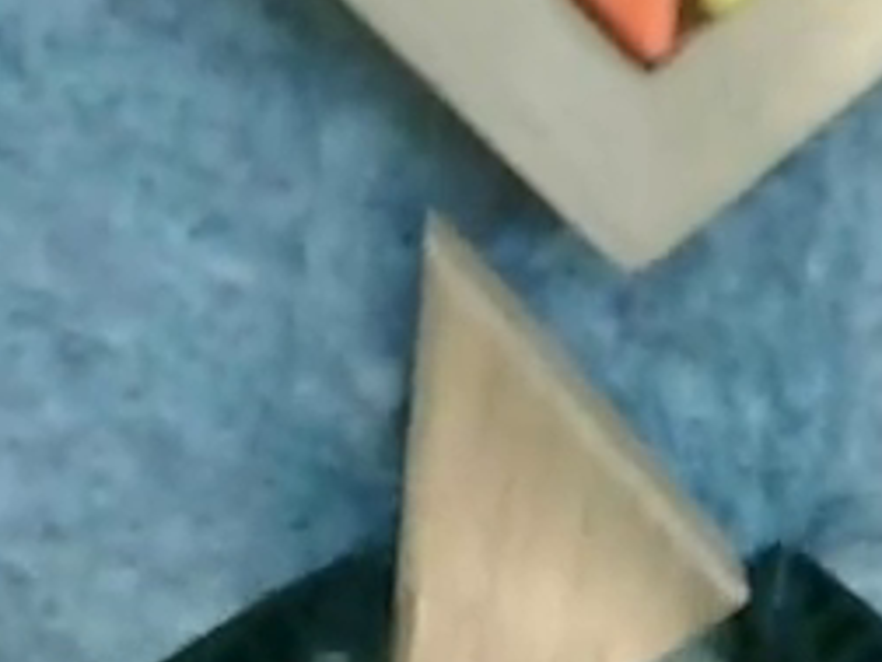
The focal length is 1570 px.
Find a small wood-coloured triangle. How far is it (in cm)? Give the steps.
Location: (512, 527)
Edge pixels: (401, 524), (726, 549)
Apparent size = √((726 − 401)² + (549 − 524)²) = 326 px
Physical size ≈ 2.3 cm
Distance from the camera = focal length × physical size ÷ apparent size = 1570 × 2.3 ÷ 326 = 11.1 cm
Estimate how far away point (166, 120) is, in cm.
10.2
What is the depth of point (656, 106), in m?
0.09
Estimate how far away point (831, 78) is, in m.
0.09
